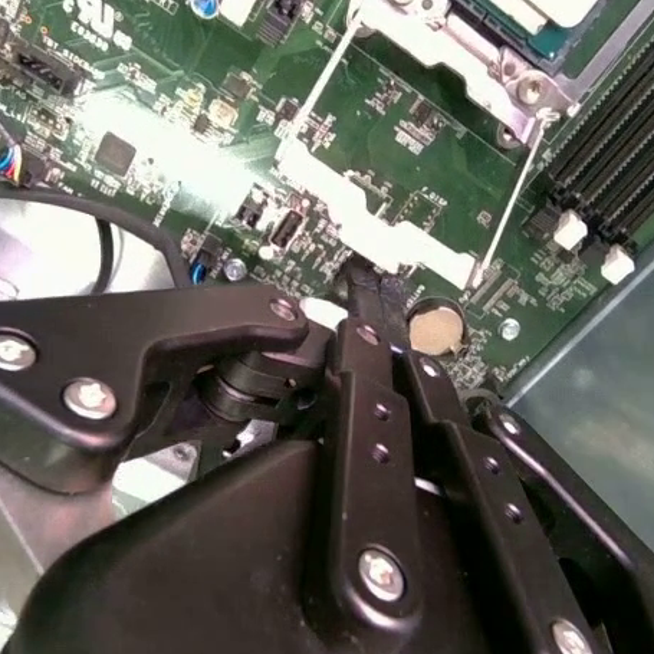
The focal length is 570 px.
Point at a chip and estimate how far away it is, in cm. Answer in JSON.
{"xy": [115, 154], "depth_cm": 18.2}
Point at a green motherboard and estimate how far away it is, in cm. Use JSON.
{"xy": [151, 105], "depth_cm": 17.4}
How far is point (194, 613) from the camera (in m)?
0.056
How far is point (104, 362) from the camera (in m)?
0.077
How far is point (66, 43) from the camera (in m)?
0.166
